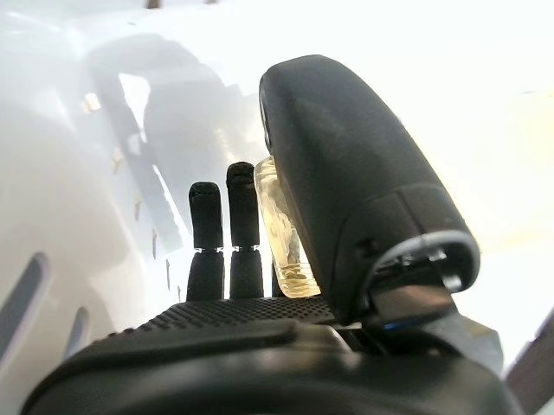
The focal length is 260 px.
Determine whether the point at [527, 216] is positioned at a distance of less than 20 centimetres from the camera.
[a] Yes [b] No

[b] No

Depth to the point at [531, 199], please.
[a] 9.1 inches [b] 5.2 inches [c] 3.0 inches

[a] 9.1 inches

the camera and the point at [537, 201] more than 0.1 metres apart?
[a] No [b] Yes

[b] Yes

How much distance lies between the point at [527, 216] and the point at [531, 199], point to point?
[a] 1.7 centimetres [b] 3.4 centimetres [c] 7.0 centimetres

[a] 1.7 centimetres

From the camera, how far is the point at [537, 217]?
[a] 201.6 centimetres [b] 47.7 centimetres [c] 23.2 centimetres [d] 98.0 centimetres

[c] 23.2 centimetres

